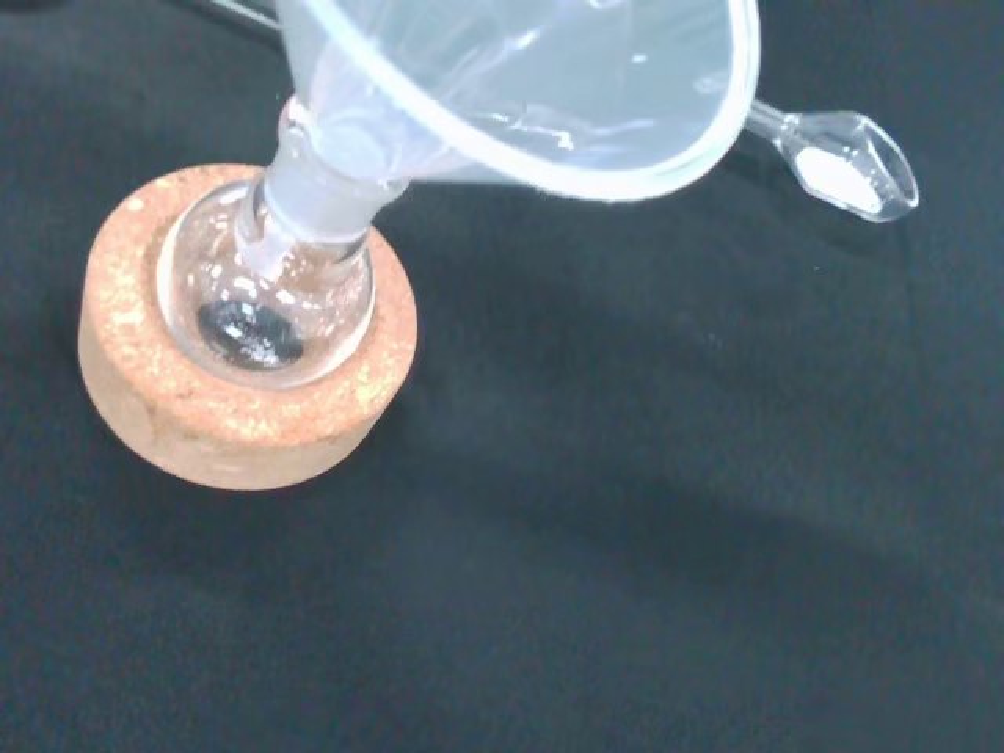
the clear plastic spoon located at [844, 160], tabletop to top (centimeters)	2.4
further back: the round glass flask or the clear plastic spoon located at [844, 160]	clear plastic spoon
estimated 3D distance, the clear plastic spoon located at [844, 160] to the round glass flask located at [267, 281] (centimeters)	28.1
